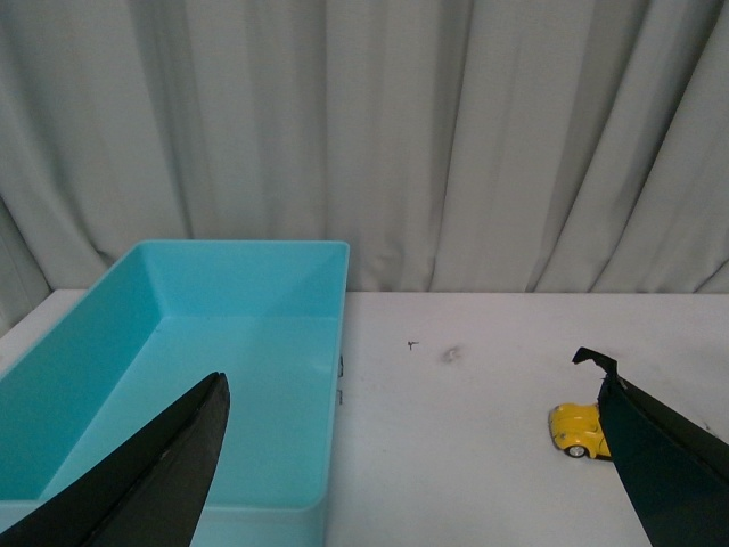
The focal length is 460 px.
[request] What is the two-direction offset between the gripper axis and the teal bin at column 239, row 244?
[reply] Left by 14.7 centimeters and down by 15.0 centimeters.
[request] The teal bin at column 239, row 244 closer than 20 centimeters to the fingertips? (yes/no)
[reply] No.
